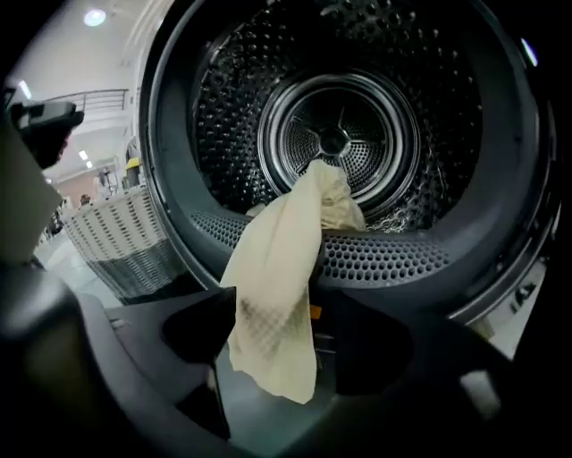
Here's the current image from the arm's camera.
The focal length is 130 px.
(1) Estimate the distance from the camera to the surface at (375,112). (in cm) Format: JSON
Solution: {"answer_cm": 30.4}
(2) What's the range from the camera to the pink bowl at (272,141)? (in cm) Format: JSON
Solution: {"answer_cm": null}
(3) Where in the image do you see the drum, and how far from the camera (in cm)? Format: JSON
Solution: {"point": [336, 133], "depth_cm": 39.0}
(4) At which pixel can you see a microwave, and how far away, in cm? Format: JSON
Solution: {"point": null, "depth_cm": null}
